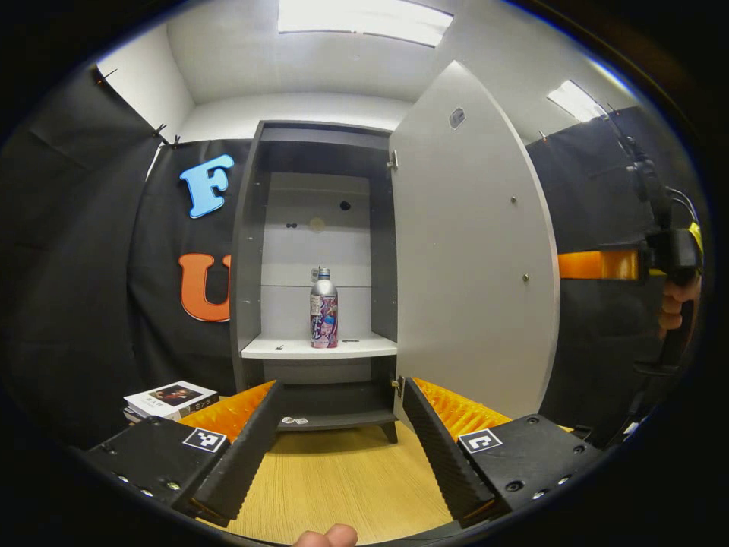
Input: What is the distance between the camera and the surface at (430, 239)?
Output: approx. 40.8cm
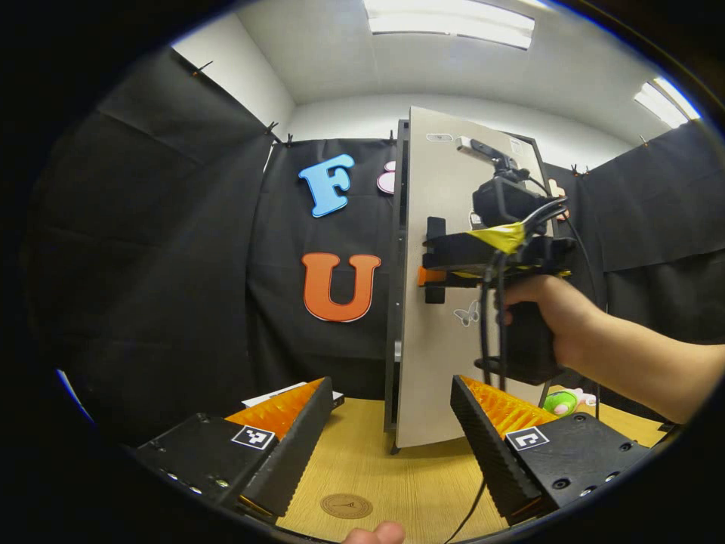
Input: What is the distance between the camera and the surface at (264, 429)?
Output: approx. 8.4cm
